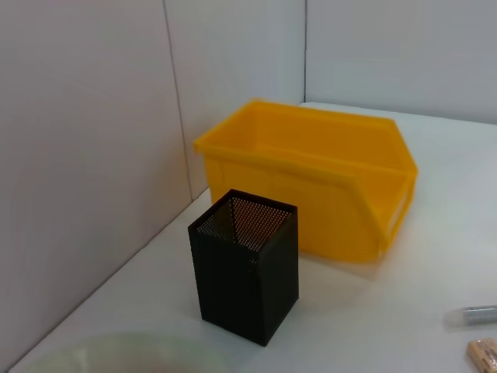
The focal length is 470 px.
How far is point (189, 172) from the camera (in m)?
0.626
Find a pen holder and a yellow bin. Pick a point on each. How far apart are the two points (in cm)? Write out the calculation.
Pen holder: at (247, 265), depth ≈ 38.4 cm
Yellow bin: at (311, 183), depth ≈ 47.3 cm
Offset across the image ≈ 9.4 cm
Depth offset = 47.3 - 38.4 = 8.9 cm
Total distance = √(offset across the image² + depth offset²) = √(9.4² + 8.9²) = 12.9 cm
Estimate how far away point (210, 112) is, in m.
0.643
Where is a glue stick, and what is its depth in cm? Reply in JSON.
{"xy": [474, 315], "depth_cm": 43.3}
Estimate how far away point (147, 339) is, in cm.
43.7
